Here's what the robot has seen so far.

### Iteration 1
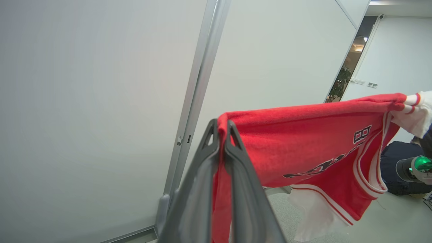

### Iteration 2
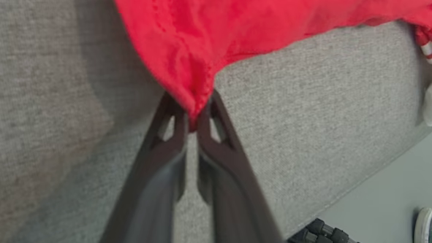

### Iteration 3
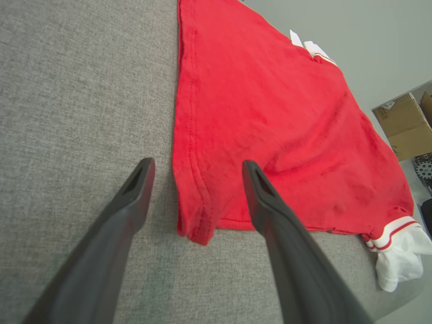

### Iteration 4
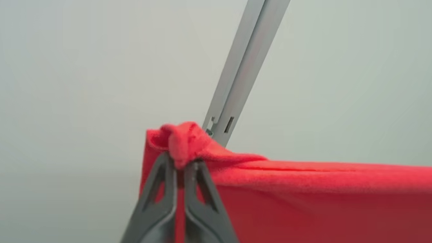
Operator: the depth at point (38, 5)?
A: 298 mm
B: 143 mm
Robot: A
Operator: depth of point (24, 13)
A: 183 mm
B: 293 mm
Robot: B
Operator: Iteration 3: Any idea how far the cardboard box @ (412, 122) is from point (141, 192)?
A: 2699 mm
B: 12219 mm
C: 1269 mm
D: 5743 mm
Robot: C
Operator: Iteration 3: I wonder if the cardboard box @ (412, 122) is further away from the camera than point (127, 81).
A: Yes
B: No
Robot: A
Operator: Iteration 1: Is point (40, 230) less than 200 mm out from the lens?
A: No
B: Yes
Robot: A
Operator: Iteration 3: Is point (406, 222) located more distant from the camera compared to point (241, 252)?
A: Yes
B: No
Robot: A
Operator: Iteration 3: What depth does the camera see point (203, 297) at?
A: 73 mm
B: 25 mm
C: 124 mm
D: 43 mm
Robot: C
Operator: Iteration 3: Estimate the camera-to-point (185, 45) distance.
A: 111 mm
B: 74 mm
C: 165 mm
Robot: C
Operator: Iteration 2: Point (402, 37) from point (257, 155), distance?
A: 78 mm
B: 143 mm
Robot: B
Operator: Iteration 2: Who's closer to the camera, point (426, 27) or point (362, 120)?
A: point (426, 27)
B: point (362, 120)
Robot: B
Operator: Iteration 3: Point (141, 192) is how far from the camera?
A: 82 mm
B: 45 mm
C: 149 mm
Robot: A
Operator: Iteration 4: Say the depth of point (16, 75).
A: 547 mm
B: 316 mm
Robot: B
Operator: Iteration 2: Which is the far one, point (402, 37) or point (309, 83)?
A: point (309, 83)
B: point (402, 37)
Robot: B
